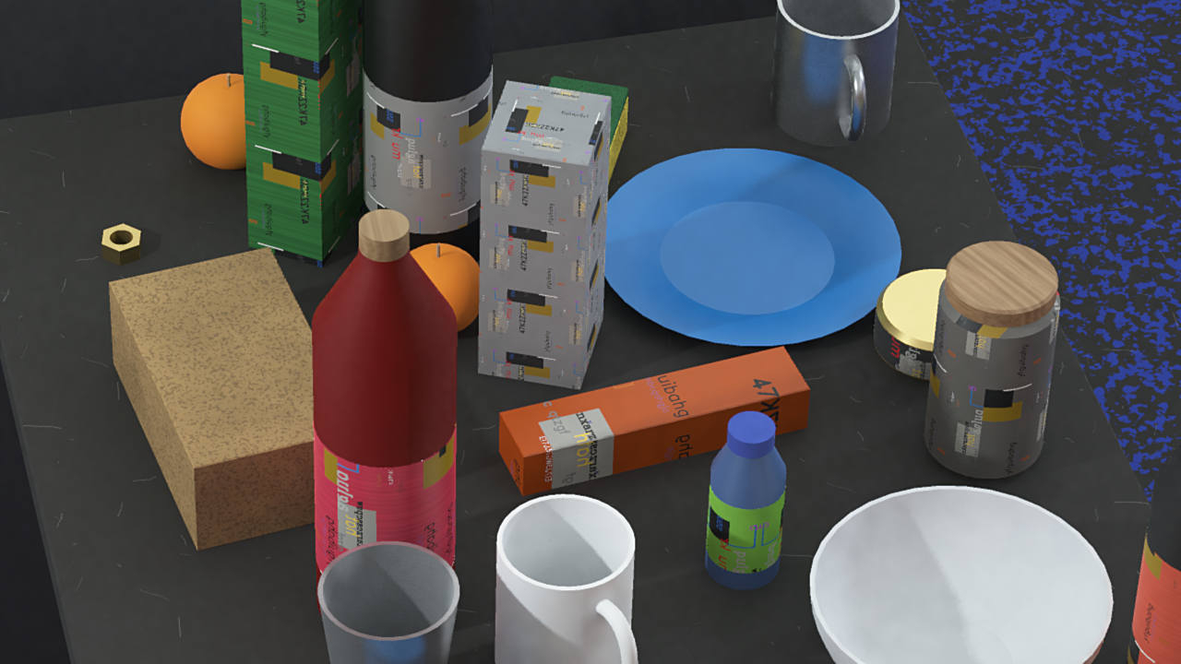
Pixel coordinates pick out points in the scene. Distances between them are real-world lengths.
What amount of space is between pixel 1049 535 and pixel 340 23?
592 mm

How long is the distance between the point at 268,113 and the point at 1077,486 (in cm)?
59.9

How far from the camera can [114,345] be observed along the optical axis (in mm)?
3001

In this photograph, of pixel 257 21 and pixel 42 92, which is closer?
pixel 257 21

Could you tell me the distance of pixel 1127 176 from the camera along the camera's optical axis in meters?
4.461

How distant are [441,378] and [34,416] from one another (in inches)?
15.63

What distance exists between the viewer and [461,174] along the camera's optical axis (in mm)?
3045

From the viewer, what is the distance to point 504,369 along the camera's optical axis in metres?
3.015

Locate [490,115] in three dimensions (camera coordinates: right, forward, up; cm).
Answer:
(-6.8, 304.6, 14.7)

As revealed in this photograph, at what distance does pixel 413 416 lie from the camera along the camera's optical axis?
106.37 inches

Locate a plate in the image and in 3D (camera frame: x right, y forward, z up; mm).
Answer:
(749, 246), at (111, 3125, 60)

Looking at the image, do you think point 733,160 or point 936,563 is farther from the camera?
point 733,160

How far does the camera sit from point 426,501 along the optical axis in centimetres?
275.5

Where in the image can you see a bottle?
[384, 401]

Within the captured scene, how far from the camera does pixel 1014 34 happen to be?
182.34 inches

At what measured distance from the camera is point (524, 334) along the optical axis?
2990mm

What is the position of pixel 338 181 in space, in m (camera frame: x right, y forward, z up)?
(-0.174, 3.082, 0.104)

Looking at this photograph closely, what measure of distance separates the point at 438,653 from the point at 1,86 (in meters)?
0.810

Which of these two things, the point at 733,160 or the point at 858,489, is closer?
the point at 858,489
